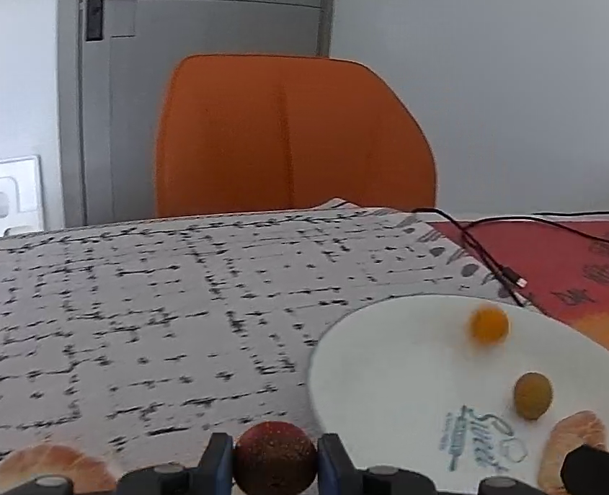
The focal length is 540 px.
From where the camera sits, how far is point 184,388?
0.942ft

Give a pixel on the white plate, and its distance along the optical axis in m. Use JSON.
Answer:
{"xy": [399, 372], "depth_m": 0.302}

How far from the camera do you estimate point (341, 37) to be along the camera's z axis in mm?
1673

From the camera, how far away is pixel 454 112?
1.242 m

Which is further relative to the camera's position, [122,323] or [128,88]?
[128,88]

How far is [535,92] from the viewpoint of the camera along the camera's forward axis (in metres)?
0.996

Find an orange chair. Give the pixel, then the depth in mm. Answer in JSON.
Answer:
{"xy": [291, 134], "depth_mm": 847}

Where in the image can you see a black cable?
(496, 266)

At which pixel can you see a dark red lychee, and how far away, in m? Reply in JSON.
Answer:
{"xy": [274, 460], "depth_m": 0.130}

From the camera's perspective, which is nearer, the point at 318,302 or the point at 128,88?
the point at 318,302

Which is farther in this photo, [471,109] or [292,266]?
[471,109]

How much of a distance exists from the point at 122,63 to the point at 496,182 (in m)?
1.117

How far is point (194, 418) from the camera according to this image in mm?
267

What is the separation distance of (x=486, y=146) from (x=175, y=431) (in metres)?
1.063

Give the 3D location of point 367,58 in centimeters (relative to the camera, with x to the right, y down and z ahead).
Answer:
(19.1, -57.8, 155.5)

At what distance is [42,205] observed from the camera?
1.569 metres

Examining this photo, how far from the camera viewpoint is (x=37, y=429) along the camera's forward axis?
0.786 feet

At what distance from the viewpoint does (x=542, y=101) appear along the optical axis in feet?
3.217

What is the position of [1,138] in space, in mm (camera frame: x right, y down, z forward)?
(-917, -362, 1442)

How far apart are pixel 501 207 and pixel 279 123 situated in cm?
56.6

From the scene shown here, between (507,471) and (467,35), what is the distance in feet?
3.728
